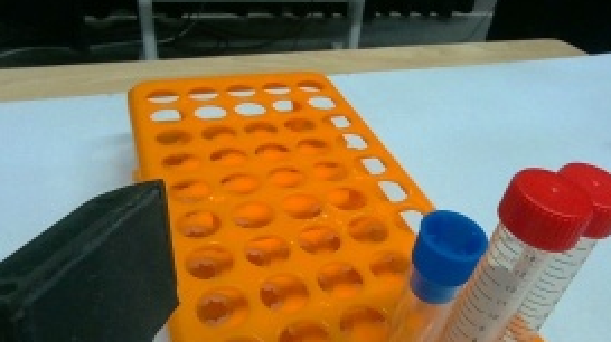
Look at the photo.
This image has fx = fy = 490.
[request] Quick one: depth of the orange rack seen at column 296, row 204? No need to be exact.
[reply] roughly 23 cm
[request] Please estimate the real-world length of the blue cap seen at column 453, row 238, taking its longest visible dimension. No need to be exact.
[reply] roughly 2 cm
